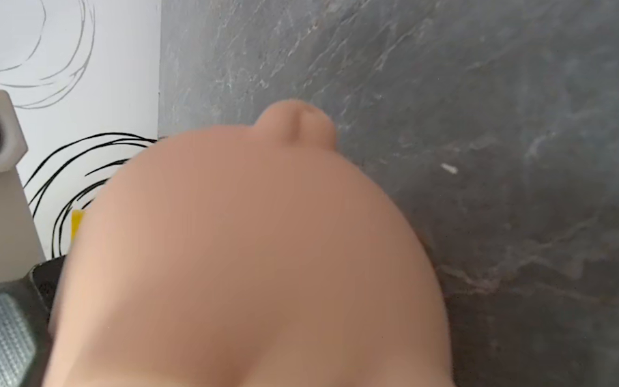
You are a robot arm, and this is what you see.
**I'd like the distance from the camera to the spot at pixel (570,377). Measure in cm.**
9.9 centimeters.

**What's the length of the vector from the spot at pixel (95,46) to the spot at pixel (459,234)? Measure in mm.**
591 millimeters.

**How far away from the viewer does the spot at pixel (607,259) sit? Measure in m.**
0.095 meters.

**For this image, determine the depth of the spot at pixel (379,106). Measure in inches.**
6.2 inches.

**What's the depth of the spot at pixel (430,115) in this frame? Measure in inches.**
5.4 inches.

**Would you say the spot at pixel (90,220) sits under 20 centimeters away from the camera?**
Yes.

